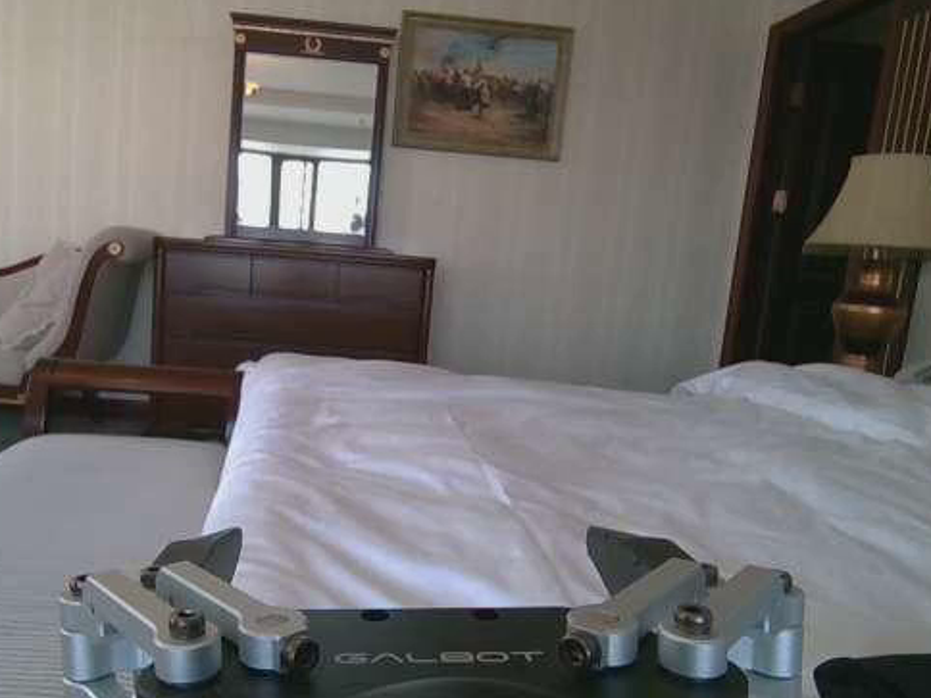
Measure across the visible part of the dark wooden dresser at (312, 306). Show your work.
Real span ≈ 112.3 cm
Opposite edges: (156, 301), (429, 310)
Span in pixels = √((429 − 156)² + (310 − 301)²) = 273 px
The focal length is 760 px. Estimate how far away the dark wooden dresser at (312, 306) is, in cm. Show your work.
Distance from the camera = focal length × real span ÷ span in pixels = 760 × 112.3 ÷ 273 = 312.6 cm
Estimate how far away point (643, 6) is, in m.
3.529
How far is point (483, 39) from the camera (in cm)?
348.0
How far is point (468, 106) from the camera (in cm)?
352.3
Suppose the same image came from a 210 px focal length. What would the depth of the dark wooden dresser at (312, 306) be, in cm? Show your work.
Distance from the camera = focal length × real span ÷ span in pixels = 210 × 112.3 ÷ 273 = 86.4 cm
